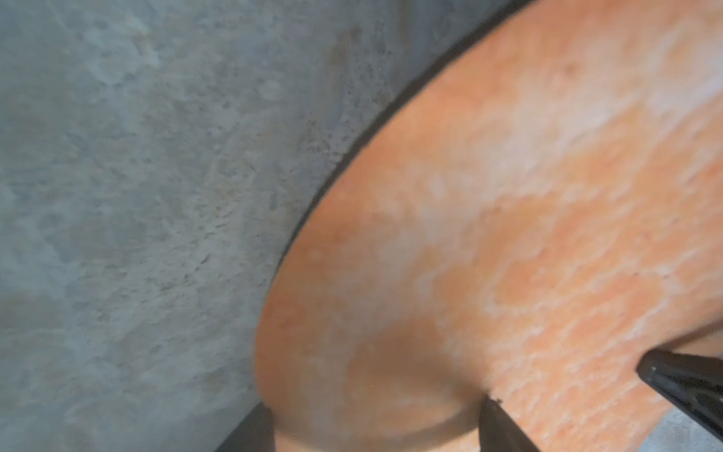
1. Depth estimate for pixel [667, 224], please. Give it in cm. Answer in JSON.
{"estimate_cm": 7.1}
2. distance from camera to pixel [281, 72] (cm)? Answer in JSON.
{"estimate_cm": 7.8}
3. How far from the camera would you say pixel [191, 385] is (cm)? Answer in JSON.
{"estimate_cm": 8.8}
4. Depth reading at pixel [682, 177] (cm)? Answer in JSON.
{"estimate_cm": 6.2}
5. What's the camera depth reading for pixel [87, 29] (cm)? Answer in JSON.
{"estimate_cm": 6.7}
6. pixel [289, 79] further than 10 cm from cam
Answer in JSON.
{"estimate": false}
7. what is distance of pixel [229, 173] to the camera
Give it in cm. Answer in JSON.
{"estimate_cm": 8.0}
